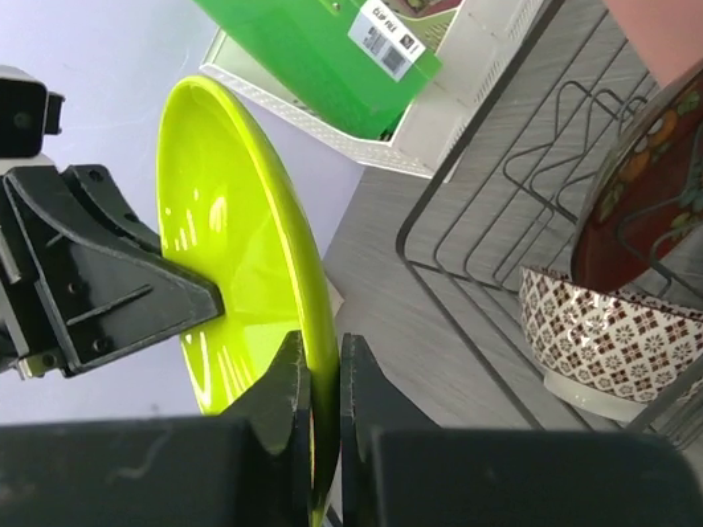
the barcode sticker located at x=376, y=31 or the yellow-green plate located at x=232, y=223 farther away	The barcode sticker.
